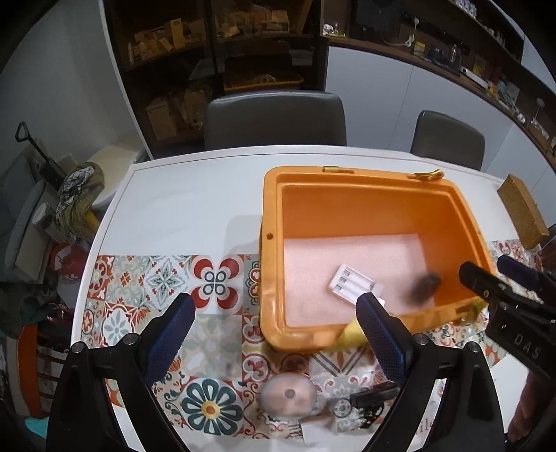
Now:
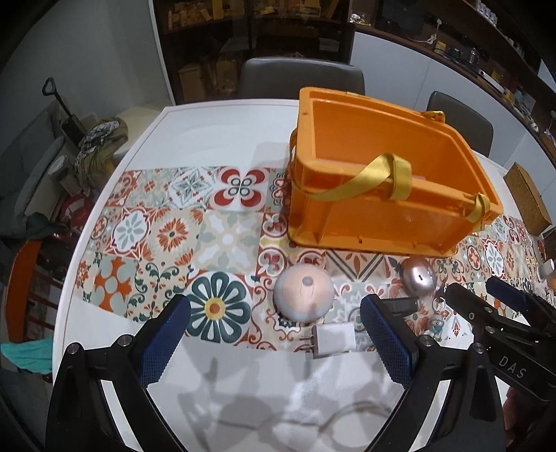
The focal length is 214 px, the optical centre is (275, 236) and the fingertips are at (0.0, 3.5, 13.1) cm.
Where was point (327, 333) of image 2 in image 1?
[312, 429]
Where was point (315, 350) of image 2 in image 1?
[303, 439]
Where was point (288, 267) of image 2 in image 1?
[271, 376]
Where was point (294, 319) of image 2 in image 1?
[281, 419]
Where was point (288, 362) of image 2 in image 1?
[280, 446]
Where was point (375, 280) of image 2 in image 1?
[359, 370]
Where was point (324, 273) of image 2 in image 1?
[305, 379]
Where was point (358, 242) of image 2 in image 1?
[339, 340]
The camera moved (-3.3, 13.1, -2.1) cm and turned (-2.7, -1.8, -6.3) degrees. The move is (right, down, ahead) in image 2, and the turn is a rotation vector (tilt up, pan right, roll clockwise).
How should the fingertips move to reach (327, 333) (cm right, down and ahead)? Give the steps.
In image 1: (312, 429)
Lens distortion: too large to triangulate
Depth by eye ≈ 21.7 cm
Right of the camera ≈ 5.8 cm
Down from the camera ≈ 10.8 cm
From the fingertips = (right, down, depth) − fingertips = (5.8, 10.8, 21.7) − (0.0, 3.5, 13.1) = (5.8, 7.3, 8.6) cm
If I closed now, would that point be between the fingertips? no
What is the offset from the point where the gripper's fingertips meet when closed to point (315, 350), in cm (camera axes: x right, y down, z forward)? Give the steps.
In image 1: (303, 439)
Lens distortion: too large to triangulate
Depth by eye ≈ 21.8 cm
Right of the camera ≈ 4.6 cm
Down from the camera ≈ 13.0 cm
From the fingertips = (right, down, depth) − fingertips = (4.6, 13.0, 21.8) − (0.0, 3.5, 13.1) = (4.6, 9.5, 8.7) cm
If I closed now, would that point be between the fingertips? no
